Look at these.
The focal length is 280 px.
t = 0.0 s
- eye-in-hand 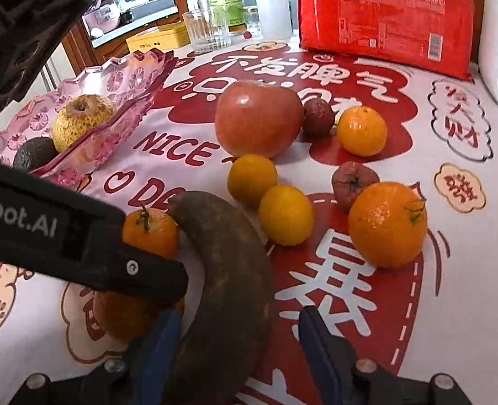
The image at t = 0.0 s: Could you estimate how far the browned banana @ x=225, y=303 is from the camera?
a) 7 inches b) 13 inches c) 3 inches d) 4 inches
d

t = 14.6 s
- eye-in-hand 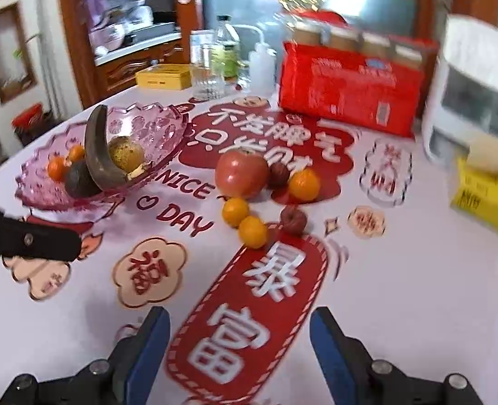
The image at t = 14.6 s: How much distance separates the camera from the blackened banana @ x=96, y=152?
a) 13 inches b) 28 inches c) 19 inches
a

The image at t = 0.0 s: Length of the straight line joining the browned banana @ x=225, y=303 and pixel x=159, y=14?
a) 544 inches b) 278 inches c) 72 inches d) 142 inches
c

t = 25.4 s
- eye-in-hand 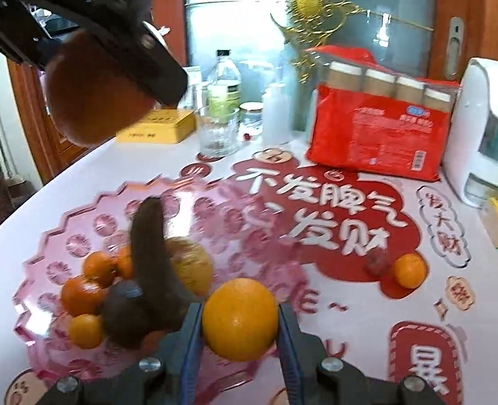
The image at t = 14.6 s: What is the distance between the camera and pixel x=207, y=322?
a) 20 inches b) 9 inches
b

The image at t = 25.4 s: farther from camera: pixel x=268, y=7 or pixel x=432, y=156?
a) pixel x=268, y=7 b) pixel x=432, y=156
a

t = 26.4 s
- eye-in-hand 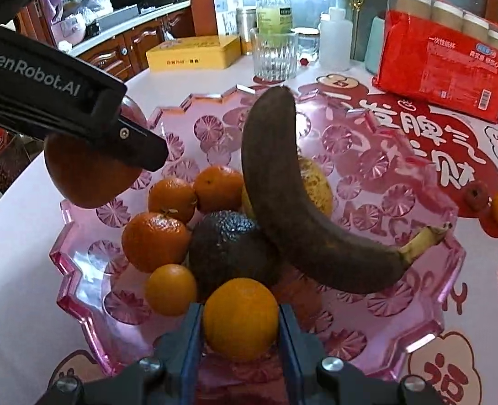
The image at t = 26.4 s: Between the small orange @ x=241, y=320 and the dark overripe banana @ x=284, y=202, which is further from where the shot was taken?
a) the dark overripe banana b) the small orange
a

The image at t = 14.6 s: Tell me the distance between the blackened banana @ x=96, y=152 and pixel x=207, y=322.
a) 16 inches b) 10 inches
b

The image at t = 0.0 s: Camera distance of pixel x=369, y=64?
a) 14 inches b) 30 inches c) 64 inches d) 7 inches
a

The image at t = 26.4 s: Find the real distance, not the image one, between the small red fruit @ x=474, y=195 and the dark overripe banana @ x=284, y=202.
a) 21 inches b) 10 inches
b

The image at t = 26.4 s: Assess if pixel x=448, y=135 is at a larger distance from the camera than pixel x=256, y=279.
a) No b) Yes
b

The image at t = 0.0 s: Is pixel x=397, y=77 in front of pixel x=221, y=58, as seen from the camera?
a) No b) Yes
b

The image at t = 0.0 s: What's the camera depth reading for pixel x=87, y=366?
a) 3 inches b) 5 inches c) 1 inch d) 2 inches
b

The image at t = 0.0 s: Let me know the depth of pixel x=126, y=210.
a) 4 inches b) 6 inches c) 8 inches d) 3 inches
c

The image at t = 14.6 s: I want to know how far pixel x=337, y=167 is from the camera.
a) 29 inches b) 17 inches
b

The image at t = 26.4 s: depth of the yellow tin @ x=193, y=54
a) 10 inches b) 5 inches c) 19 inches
c

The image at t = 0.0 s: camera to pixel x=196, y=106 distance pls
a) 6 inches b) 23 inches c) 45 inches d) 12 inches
d

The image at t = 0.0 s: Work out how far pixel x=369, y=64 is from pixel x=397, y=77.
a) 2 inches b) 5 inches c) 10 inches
a

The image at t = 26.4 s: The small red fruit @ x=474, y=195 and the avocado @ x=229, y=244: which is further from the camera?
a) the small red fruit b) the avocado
a

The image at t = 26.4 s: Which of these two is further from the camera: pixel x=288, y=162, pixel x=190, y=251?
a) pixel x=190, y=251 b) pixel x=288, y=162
a

